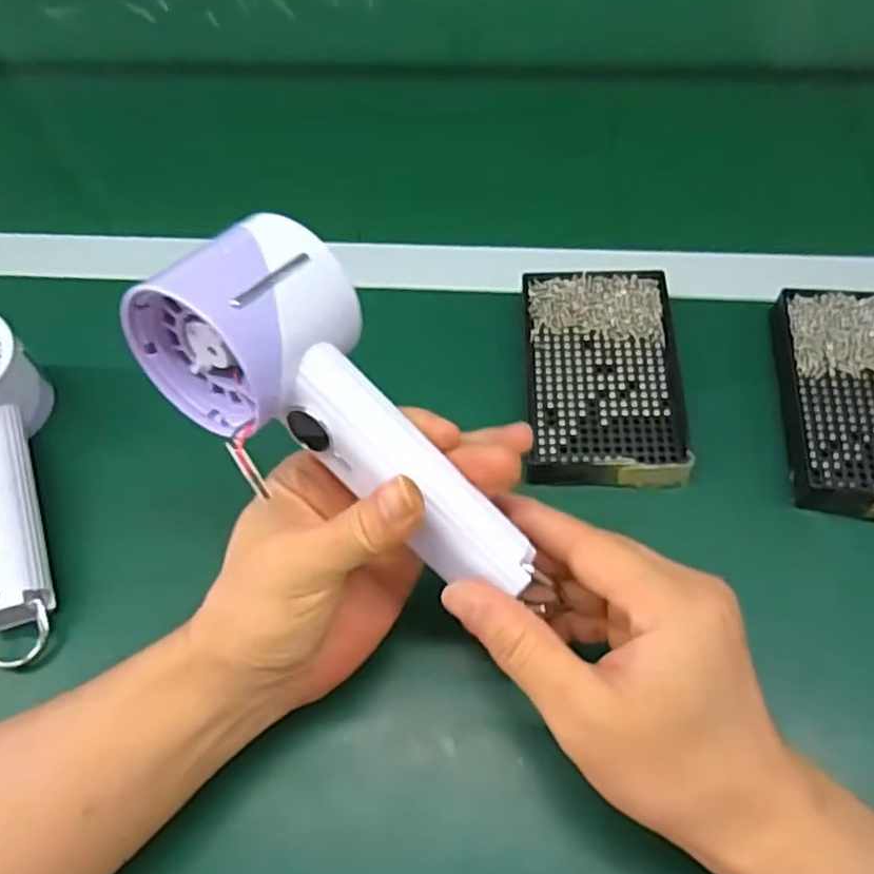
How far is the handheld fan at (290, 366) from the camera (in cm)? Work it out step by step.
Endpoints: (253, 215), (513, 597)
Actual size ≈ 17.4 cm
Apparent size = √((513 - 253)² + (597 - 215)²) = 462 px
Focal length ≈ 710 px
Depth = focal length × actual size / apparent size = 710 × 17.4 / 462 = 26.7 cm
